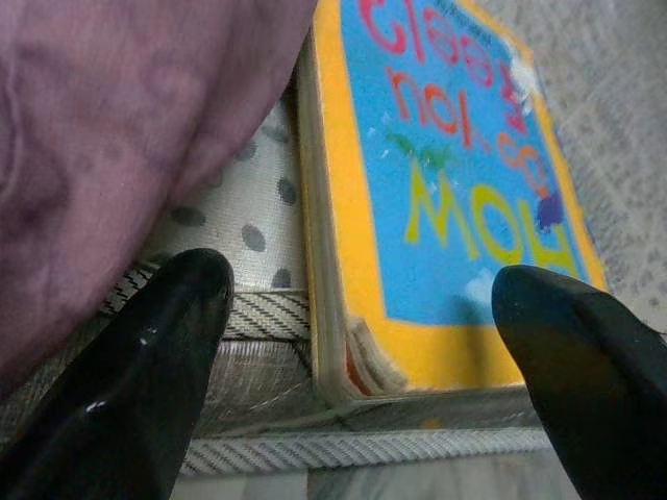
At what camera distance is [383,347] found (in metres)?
0.098

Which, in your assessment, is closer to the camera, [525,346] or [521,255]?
[525,346]

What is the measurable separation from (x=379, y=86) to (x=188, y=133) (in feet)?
0.276

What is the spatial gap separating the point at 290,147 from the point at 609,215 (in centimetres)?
18.5

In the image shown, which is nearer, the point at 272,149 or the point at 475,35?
the point at 272,149

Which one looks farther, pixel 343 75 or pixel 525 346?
pixel 343 75

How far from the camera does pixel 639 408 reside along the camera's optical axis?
5.8cm

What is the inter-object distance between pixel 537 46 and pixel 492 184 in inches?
5.73

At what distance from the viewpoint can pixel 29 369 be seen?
2.57 inches

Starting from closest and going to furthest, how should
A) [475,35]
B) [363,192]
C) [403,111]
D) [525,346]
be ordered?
[525,346] → [363,192] → [403,111] → [475,35]

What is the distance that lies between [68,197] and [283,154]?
7.7cm

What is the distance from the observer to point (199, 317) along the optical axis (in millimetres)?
78

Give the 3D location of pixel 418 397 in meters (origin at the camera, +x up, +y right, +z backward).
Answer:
(-0.036, 0.019, -0.101)

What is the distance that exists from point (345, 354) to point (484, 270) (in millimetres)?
63

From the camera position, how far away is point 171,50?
6.7 cm

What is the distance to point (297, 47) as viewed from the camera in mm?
104

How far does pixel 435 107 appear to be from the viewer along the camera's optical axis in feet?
0.507

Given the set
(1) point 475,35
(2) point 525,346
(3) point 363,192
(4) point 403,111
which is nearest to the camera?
(2) point 525,346

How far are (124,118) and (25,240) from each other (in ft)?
0.076

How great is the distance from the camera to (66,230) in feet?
0.205

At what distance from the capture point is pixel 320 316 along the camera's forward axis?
103mm

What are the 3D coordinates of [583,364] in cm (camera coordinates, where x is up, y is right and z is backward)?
(-1.9, 4.0, -6.9)

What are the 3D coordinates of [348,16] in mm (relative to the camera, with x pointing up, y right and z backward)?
(78, 4, -141)
